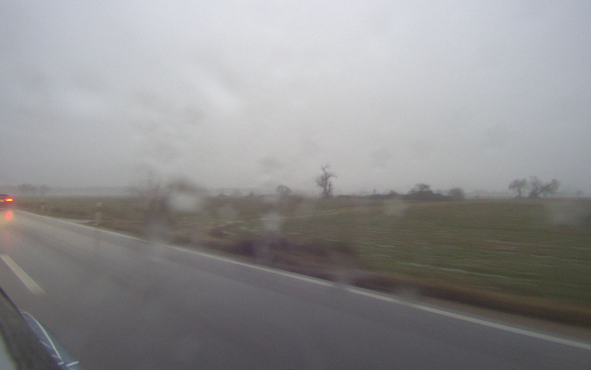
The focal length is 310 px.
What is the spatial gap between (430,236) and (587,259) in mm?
7174

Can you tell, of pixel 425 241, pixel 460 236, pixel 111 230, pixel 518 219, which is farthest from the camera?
pixel 518 219

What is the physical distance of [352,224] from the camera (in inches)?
974

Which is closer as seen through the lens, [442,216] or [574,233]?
[574,233]

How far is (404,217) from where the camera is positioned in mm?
32579

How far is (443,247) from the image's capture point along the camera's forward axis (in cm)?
1443

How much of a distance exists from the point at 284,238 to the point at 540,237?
1454 cm

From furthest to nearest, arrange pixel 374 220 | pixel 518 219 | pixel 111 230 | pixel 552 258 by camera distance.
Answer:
pixel 518 219 > pixel 374 220 > pixel 111 230 > pixel 552 258

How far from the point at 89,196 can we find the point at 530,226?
99.9 feet

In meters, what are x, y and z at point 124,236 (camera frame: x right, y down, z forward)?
(-6.02, 1.86, 11.09)

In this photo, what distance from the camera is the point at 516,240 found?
1596 centimetres

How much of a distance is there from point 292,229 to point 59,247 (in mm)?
14494

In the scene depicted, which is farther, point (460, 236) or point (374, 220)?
point (374, 220)

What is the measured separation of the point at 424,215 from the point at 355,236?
66.3 ft

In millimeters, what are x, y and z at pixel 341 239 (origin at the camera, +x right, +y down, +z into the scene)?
(2785, 2985, 16943)

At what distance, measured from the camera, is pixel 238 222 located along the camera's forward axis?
86.0ft

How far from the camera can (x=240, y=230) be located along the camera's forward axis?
20903 millimetres

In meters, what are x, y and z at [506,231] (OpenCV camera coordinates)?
(14.61, 3.13, 20.83)

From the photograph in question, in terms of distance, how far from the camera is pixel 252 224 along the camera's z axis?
2388 cm

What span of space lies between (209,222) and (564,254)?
21.9 meters

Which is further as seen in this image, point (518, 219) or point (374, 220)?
point (518, 219)

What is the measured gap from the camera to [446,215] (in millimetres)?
36209

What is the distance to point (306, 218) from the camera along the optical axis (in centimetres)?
3015
